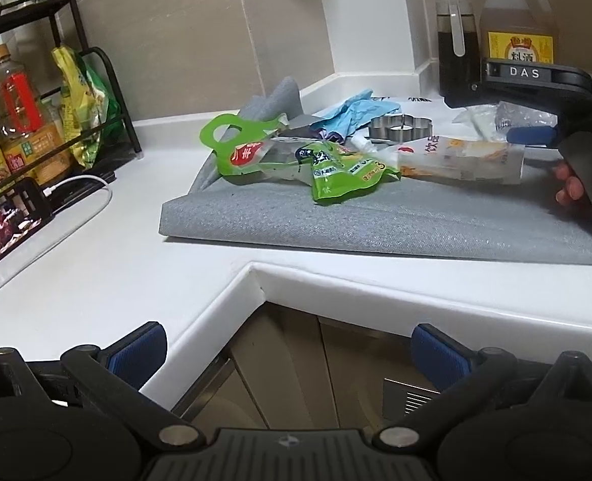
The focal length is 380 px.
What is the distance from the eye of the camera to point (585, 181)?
210 mm

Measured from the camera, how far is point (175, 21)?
46.1cm

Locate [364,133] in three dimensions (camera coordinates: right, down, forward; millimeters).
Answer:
(88, -137, 468)

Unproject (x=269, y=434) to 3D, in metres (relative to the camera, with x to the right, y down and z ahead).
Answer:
(-0.005, 0.035, 0.061)

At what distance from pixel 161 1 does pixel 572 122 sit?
53.4cm

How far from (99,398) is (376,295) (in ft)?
0.663

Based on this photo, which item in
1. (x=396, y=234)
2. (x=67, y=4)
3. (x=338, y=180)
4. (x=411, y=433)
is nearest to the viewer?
(x=411, y=433)

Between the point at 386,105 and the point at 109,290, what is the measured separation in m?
0.416

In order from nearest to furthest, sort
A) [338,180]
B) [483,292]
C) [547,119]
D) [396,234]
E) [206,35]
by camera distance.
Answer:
[483,292] < [396,234] < [338,180] < [547,119] < [206,35]

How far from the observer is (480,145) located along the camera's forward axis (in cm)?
34.1

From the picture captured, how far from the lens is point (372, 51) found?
0.574 m

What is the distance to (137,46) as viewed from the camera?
1.706ft

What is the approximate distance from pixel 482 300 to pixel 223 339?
7.27 inches

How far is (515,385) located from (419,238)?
0.611 ft

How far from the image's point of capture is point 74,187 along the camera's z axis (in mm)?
517

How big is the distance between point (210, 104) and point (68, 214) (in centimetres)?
26.7

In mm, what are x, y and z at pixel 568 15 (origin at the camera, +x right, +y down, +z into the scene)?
(498, -405, 458)

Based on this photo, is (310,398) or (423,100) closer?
(310,398)

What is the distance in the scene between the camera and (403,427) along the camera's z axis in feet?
0.210

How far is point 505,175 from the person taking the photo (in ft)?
0.994

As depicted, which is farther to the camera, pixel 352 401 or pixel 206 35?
pixel 206 35

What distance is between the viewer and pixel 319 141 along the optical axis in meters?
0.363

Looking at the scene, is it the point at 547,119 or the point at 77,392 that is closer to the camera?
the point at 77,392
